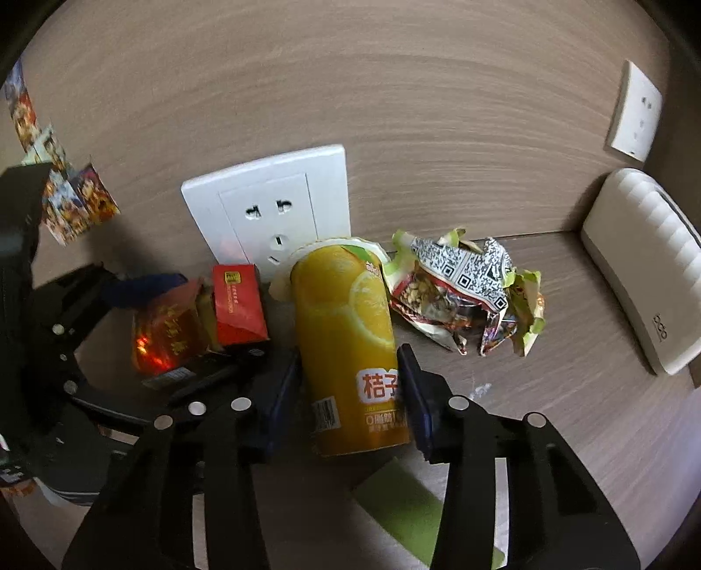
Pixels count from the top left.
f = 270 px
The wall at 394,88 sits 9.7 cm from the camera.
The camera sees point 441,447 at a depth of 6.3 cm.
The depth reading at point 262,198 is 12.6 cm.
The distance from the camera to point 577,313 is 14.4 cm.
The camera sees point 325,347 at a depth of 10.3 cm.
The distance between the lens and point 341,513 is 9.4 cm.
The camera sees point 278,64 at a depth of 8.1 cm.
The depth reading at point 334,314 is 10.7 cm.
